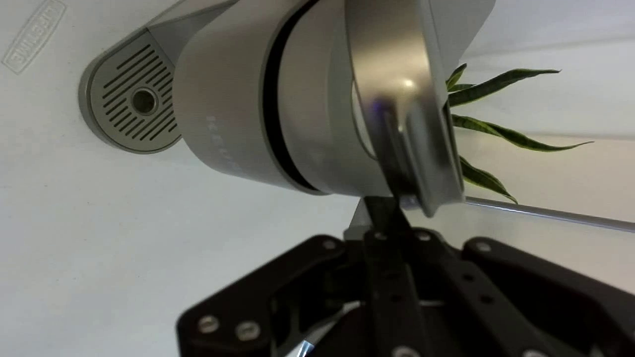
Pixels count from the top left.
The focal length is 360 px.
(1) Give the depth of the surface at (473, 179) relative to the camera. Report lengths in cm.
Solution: 57.6
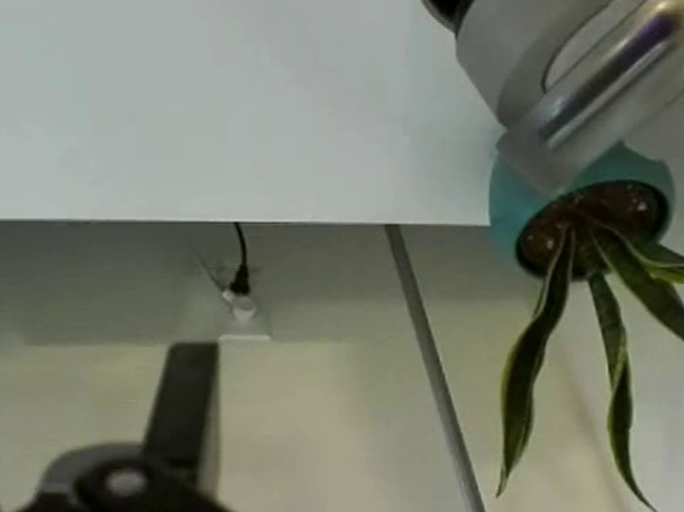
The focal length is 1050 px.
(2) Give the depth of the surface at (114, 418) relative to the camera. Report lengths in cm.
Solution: 128.1
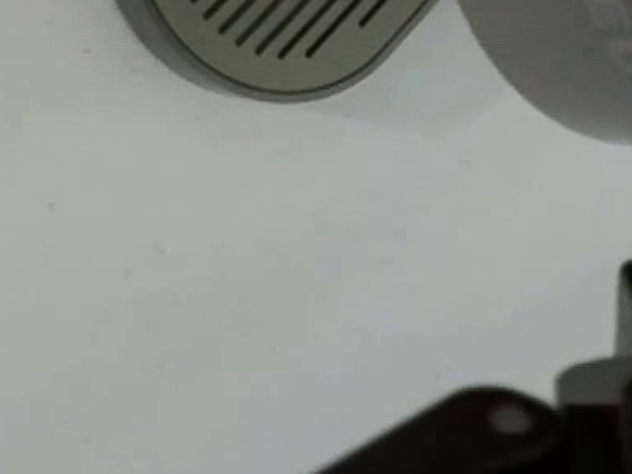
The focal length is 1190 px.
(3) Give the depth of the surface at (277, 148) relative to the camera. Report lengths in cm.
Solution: 43.2
